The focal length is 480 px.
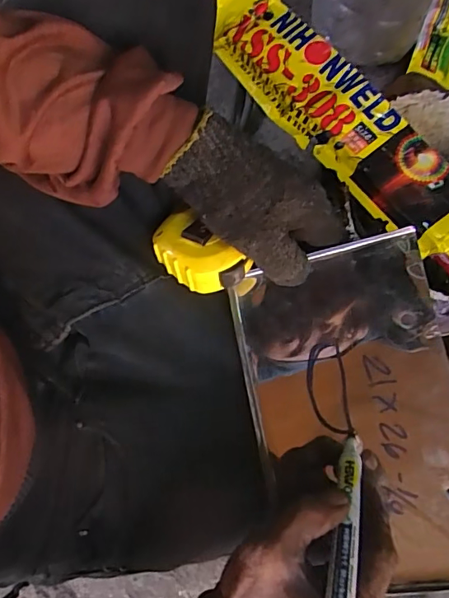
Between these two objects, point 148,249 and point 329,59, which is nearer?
point 148,249

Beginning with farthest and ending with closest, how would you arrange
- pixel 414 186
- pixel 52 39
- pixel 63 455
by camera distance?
1. pixel 414 186
2. pixel 63 455
3. pixel 52 39

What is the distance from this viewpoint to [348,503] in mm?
281

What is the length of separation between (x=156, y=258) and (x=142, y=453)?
0.460ft

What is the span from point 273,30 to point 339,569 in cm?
41.1

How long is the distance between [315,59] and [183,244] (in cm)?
21.4

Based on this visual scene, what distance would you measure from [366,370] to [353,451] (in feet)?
0.190

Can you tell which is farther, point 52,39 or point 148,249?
point 148,249

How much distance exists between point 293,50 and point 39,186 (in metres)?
0.245

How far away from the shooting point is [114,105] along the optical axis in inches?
10.49

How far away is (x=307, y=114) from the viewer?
0.398 meters

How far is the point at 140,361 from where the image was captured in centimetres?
35.5

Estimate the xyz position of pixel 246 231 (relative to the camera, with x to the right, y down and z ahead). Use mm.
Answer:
(14, -42, 300)

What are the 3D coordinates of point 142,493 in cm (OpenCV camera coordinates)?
(-5.7, 13.6, 33.3)

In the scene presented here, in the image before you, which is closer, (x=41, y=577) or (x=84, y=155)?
(x=84, y=155)

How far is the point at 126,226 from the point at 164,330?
80 millimetres

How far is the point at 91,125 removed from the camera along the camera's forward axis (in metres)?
0.276

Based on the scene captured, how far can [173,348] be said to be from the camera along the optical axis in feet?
1.152

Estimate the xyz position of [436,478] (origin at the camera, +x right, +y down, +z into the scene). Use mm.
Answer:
(143, 121, 321)

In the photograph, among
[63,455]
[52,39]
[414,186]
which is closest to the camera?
[52,39]

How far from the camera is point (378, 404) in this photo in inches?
13.18

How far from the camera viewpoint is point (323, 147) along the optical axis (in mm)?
398

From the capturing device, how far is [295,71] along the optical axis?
0.407 metres
